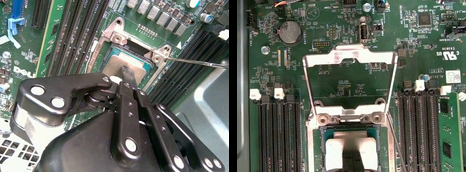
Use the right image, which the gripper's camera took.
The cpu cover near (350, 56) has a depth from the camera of 0.121 m.
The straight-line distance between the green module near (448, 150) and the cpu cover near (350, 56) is 0.108 m.
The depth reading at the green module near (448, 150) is 0.153 m.
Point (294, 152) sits 0.163 m from the camera.
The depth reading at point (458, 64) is 0.175 m.
